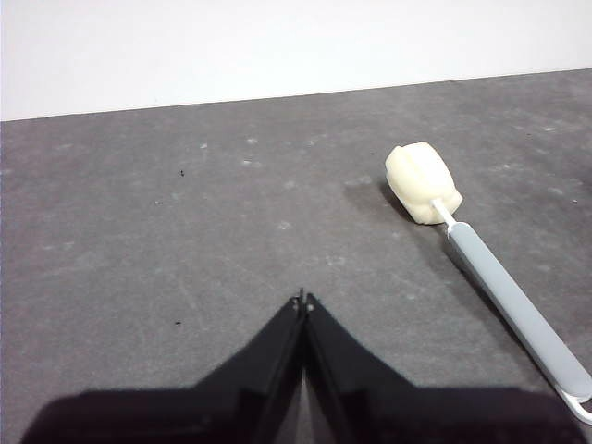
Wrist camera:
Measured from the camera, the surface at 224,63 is 26.6 inches away.
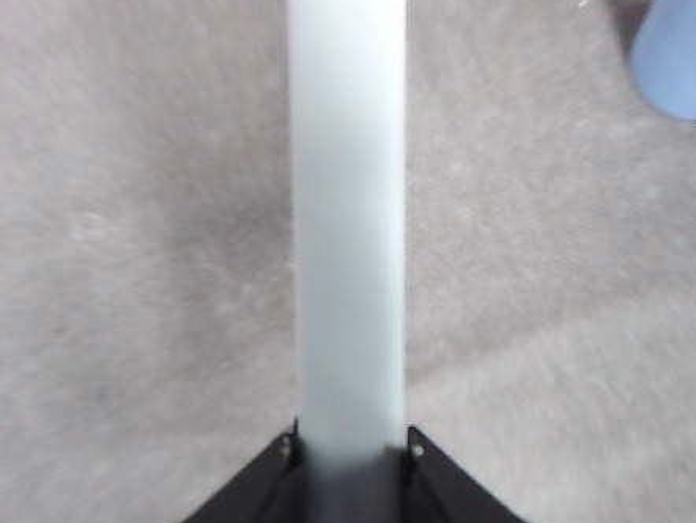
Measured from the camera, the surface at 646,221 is 13.0 inches away.
